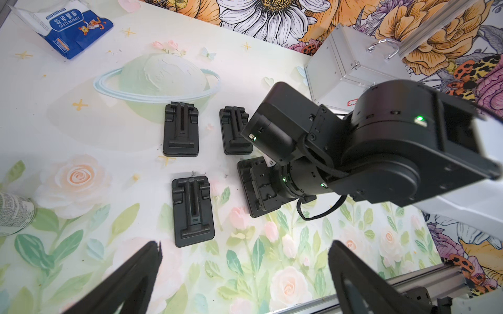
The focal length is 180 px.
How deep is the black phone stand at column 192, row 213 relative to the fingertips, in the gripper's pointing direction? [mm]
Roughly 174 mm.

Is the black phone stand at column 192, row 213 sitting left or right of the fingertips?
Left.

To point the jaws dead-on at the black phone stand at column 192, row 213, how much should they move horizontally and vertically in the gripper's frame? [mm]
95 mm to the left, then 146 mm down.

